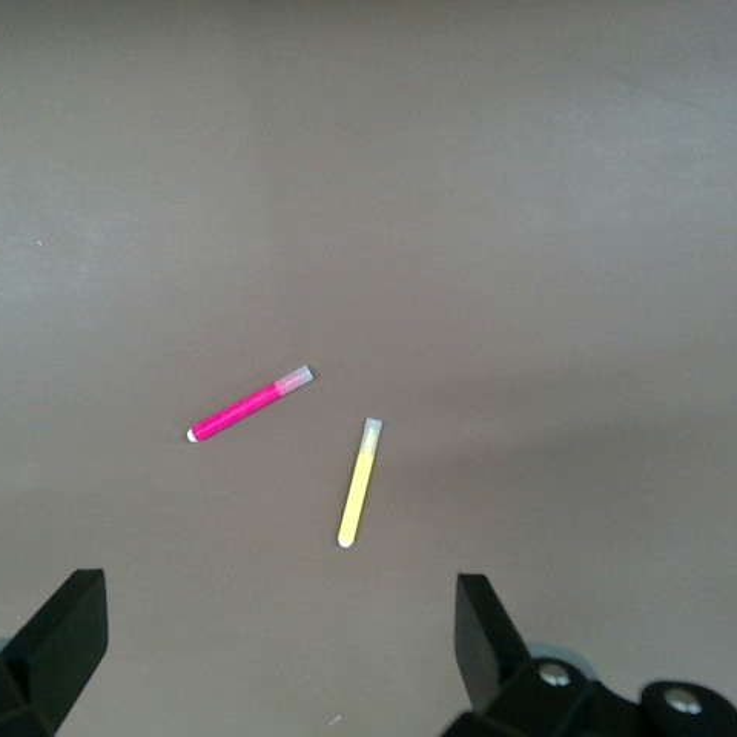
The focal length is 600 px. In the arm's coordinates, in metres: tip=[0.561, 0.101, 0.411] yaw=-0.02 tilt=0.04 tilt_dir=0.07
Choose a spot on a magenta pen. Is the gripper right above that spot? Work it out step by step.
Magenta pen: pixel (300, 376)
Spot straight below the gripper: (291, 385)
Gap right in the image ≈ 0.009 m
Gap up in the image ≈ 0.007 m
Image right, in the arm's axes = (cos(yaw), sin(yaw)) = (cos(-0.02), sin(-0.02)) = (1.000, -0.020)
Image up, in the arm's axes = (-sin(yaw), cos(yaw)) = (0.020, 1.000)
Move = gap right × image right + gap up × image up = 0.009 × (1.000, -0.020) + 0.007 × (0.020, 1.000) = (0.009, 0.007) m
New position = tip + move = (0.561, 0.101) + (0.009, 0.007) = (0.570, 0.108) m
Distance to move = √(0.009² + 0.007²) = 0.011 m
Lined up (within 0.02 m)? 0.011 < 0.02, so yes
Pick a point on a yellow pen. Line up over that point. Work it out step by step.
Yellow pen: pixel (372, 430)
Spot straight below the gripper: (291, 385)
Gap right in the image ≈ 0.078 m
Gap up in the image ≈ -0.046 m
Image right, in the arm's axes = (cos(yaw), sin(yaw)) = (cos(-0.02), sin(-0.02)) = (1.000, -0.020)
Image up, in the arm's axes = (-sin(yaw), cos(yaw)) = (0.020, 1.000)
Move = gap right × image right + gap up × image up = 0.078 × (1.000, -0.020) + (-0.046) × (0.020, 1.000) = (0.077, -0.048) m
New position = tip + move = (0.561, 0.101) + (0.077, -0.048) = (0.638, 0.053) m
Distance to move = √(0.077² + (-0.048)²) = 0.091 m
Lined up before the move (within 0.02 m)? 0.091 ≥ 0.02, so no
